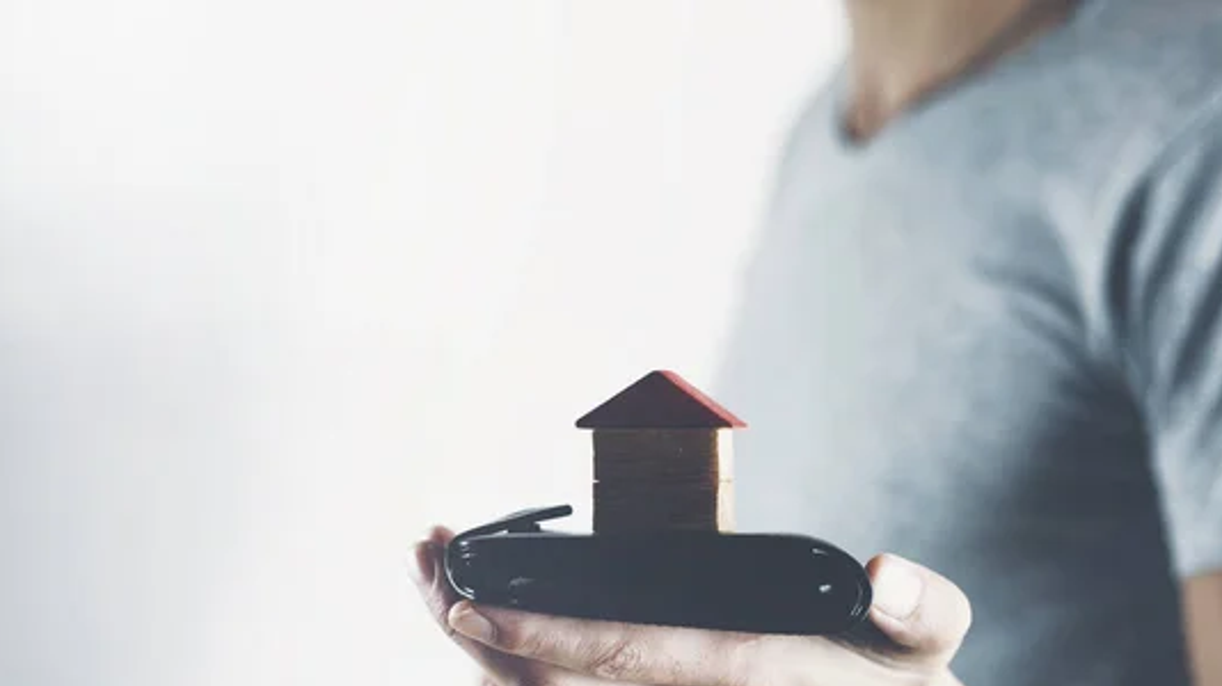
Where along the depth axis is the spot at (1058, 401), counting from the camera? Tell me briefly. The spot at (1058, 401) appears at a camera distance of 69.8 cm.
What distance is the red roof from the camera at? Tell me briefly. Along the camera's viewing axis, the red roof is 50.3 cm out.
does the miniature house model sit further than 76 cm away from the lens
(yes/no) no
